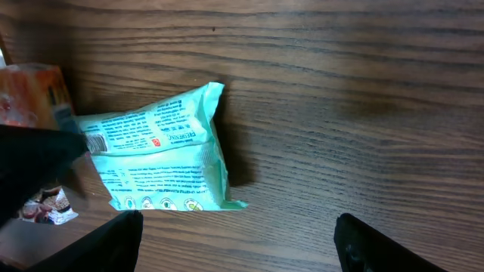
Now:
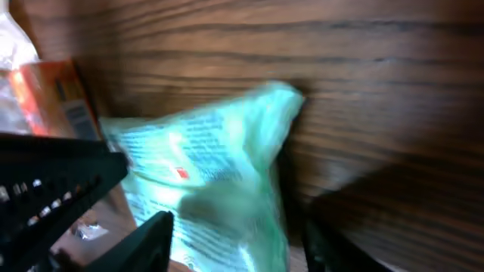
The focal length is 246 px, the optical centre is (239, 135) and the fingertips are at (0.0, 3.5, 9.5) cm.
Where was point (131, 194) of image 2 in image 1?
[107, 174]
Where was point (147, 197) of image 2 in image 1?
[126, 168]
